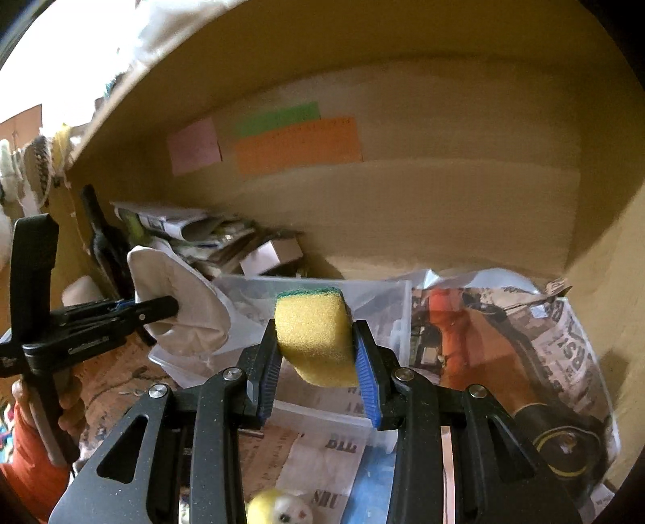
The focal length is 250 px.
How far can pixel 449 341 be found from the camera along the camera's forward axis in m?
0.262

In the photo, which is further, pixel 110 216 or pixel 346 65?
pixel 110 216

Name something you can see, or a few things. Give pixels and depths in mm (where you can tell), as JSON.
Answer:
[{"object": "bin", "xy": [387, 298], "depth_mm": 273}, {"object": "yellow plush toy", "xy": [278, 508]}, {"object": "cloth", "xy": [190, 306], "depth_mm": 198}]

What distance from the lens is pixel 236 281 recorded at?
13.37 inches

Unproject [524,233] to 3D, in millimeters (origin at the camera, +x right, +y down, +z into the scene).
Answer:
(279, -44, 245)

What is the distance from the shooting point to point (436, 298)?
0.337 metres

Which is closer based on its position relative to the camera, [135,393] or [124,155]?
[135,393]

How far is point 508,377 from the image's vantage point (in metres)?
0.192

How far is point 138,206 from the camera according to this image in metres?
0.344

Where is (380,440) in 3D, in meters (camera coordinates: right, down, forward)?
(0.054, 0.145, 0.166)

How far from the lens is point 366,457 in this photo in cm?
16.8

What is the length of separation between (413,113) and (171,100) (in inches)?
11.15

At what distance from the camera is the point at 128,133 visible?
0.252 meters

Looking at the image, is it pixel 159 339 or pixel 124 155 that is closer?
pixel 159 339

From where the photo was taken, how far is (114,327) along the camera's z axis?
0.122 m

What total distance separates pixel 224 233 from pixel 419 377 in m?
0.354

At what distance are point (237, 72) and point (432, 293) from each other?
383 millimetres

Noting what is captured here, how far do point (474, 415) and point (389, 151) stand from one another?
0.296 metres
